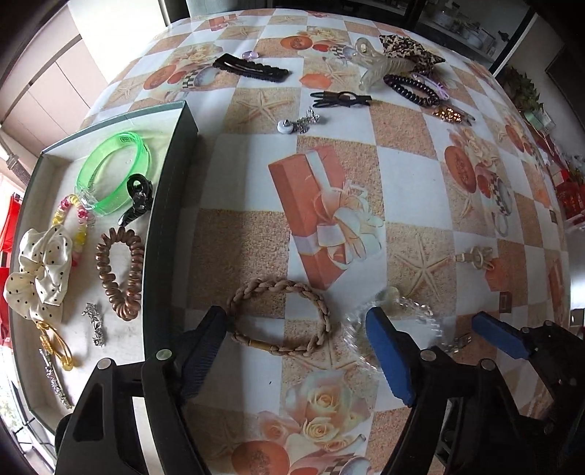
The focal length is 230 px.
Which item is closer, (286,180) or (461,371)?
(461,371)

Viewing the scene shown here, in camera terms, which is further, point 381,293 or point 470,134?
point 470,134

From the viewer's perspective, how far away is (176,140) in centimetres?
11.8

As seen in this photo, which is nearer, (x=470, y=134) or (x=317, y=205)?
(x=317, y=205)

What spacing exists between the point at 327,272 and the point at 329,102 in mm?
147

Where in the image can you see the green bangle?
(115, 172)

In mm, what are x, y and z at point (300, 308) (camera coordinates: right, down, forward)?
(3, 34, 130)

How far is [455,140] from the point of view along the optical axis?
0.170 m

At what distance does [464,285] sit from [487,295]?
1.30 inches

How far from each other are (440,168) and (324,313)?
0.159m

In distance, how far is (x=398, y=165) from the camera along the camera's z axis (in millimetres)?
156

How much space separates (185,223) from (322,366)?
0.414ft

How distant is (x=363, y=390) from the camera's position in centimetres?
11.9

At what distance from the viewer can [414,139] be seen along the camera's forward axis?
164 mm

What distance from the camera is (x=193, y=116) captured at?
159 millimetres

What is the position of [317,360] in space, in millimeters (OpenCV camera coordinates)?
(14, 66, 123)

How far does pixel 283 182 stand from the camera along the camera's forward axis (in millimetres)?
147

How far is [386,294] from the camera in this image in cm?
13.4
